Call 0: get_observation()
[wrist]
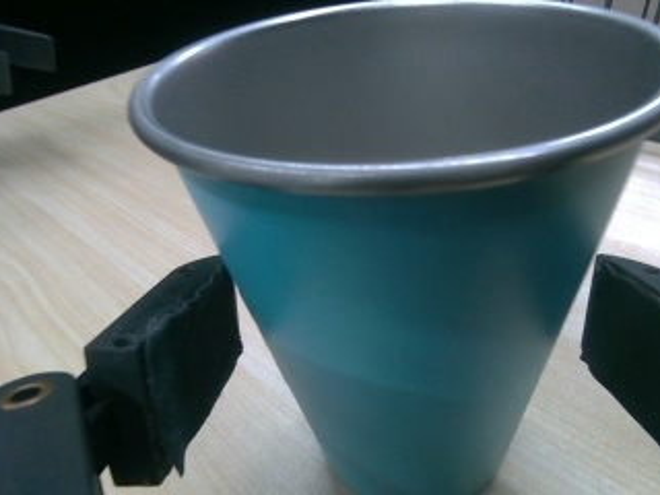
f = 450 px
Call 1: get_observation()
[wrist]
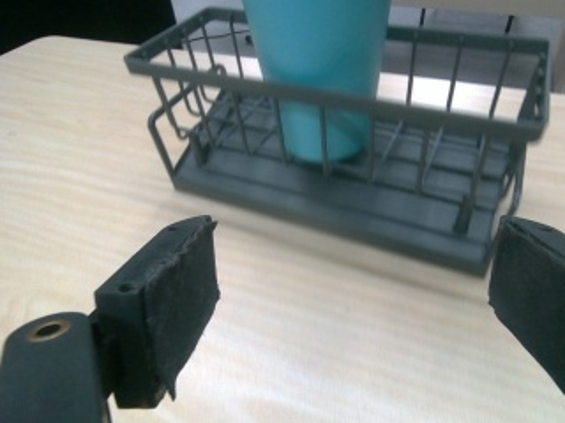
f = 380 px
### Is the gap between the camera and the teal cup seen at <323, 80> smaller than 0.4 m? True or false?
true

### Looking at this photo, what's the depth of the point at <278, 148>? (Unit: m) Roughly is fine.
0.28

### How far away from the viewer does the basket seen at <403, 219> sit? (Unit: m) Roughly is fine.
0.23

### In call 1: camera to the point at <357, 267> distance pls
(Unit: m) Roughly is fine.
0.23

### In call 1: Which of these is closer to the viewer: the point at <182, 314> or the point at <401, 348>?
point at <182, 314>

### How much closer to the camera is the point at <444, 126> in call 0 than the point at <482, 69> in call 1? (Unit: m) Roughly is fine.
1.50

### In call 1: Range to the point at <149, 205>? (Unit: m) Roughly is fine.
0.30

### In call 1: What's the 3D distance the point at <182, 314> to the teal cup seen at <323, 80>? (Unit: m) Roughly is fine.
0.14

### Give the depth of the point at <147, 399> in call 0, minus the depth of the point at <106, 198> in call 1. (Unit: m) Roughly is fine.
-0.25

